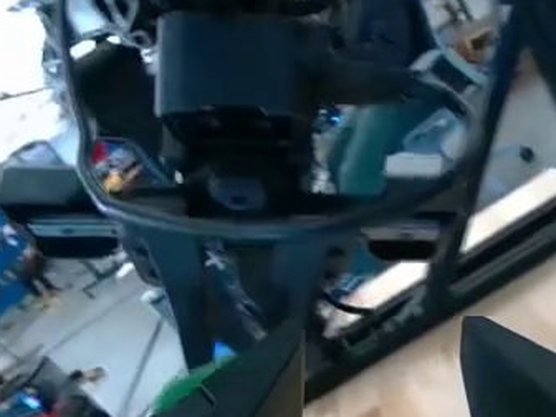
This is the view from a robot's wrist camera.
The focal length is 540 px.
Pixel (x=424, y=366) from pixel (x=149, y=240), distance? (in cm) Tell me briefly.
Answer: It's about 39.1 cm.
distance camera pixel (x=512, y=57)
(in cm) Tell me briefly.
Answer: The depth is 46.5 cm.
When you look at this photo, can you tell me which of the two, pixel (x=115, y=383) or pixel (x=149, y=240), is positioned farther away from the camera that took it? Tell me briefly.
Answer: That would be pixel (x=115, y=383).
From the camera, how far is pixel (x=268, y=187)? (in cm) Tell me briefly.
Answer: It's roughly 20.9 cm from the lens.
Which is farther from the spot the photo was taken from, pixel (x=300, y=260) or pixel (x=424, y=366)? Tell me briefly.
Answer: Pixel (x=424, y=366) is more distant.
